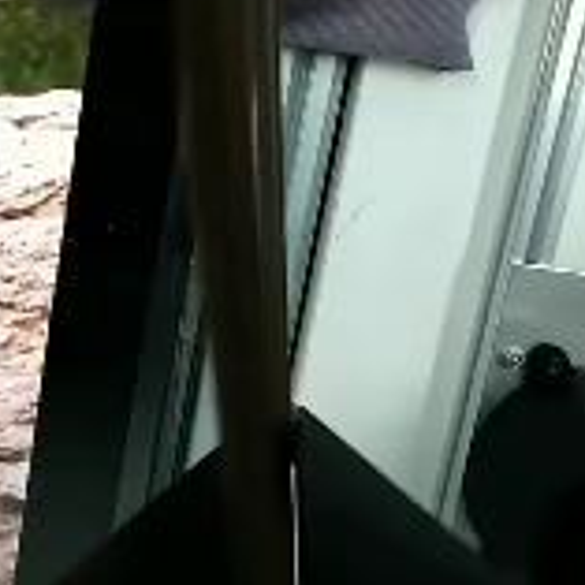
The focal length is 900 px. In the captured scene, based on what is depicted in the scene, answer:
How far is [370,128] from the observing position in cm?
36.5

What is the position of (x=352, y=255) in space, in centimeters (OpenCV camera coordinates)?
(2.5, -1.6, 37.7)

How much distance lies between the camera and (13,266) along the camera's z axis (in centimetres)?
35.3

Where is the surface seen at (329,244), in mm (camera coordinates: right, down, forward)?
(15, -20, 375)

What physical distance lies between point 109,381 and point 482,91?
0.640 ft

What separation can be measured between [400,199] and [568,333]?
92mm

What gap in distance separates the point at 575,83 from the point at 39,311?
9.26 inches

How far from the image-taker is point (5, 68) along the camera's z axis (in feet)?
1.09

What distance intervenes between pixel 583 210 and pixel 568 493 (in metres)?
0.13

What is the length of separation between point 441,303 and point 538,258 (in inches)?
1.74

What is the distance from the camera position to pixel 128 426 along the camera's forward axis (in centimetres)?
38.1

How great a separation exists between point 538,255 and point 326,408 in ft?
0.36

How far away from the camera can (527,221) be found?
37.5 centimetres

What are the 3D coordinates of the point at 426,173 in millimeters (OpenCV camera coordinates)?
(55, -49, 374)

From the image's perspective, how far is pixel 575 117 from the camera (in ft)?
1.21

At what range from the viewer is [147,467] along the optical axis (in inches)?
15.25

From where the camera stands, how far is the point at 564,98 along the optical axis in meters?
0.37

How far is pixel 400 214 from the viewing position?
0.38 metres
